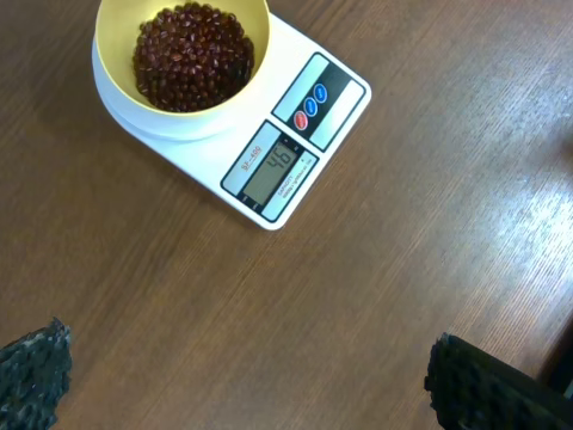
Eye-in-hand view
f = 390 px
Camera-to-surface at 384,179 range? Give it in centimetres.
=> roughly 34.7 cm
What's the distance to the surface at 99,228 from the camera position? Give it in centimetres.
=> roughly 32.0 cm
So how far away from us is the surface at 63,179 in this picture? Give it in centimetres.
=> roughly 32.2 cm
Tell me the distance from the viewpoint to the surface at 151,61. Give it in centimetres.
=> roughly 29.1 cm
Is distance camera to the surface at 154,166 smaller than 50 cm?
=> yes
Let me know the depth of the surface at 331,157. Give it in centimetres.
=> roughly 34.4 cm
